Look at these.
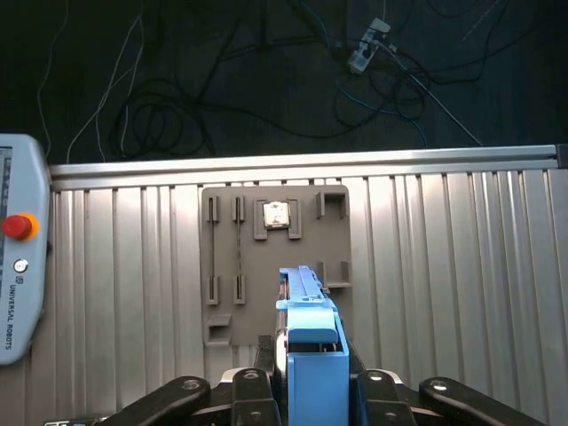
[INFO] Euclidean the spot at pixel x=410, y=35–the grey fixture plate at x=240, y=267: 137.6 cm
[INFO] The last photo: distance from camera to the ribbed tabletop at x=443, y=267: 50.6 cm
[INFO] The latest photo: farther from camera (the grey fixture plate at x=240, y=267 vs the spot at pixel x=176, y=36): the spot at pixel x=176, y=36
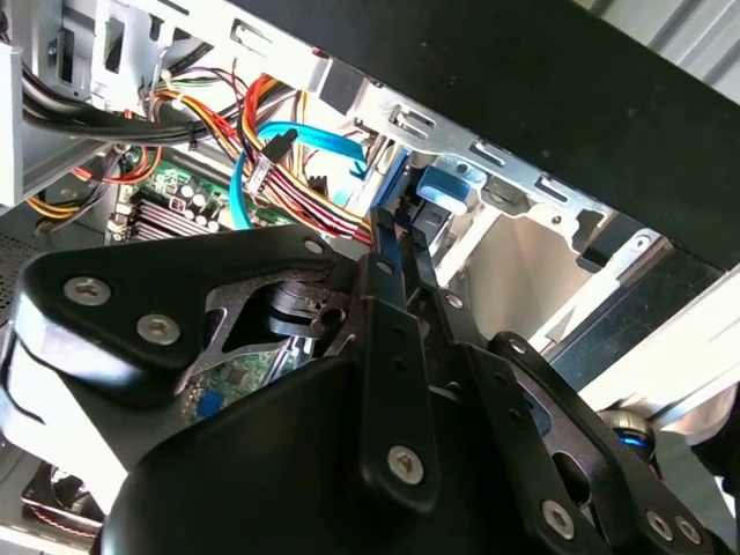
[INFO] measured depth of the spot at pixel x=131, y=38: 22.5 cm
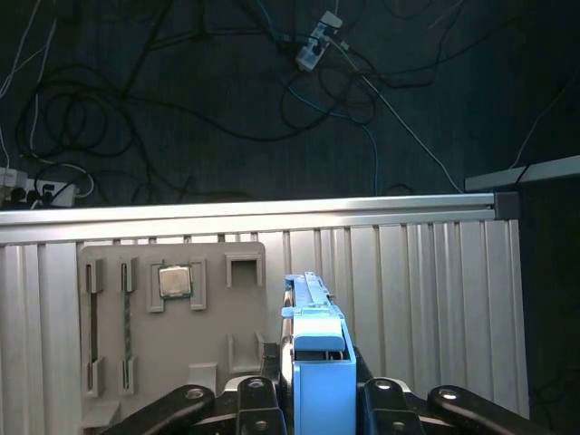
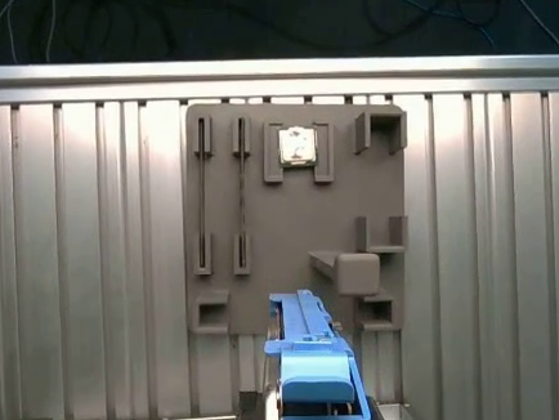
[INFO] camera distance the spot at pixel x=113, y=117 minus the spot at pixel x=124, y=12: -83.7 cm
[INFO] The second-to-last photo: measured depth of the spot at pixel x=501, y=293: 49.9 cm
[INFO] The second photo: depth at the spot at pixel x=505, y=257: 27.9 cm
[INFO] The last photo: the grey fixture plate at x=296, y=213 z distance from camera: 48.3 cm
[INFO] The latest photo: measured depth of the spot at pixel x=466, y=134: 50.6 cm
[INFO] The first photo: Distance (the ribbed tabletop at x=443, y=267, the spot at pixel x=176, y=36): 134.8 cm
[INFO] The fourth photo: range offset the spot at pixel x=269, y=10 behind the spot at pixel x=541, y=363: 84.1 cm
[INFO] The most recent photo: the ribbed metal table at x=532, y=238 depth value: 50.6 cm
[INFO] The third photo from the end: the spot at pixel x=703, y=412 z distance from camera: 65.3 cm
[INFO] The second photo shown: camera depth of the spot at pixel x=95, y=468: 6.7 cm
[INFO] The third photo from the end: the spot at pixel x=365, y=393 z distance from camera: 7.4 cm
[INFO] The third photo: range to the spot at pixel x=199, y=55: 125.6 cm
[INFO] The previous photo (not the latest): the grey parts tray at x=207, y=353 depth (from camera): 41.8 cm
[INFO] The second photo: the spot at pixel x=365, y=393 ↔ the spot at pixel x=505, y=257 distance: 22.4 cm
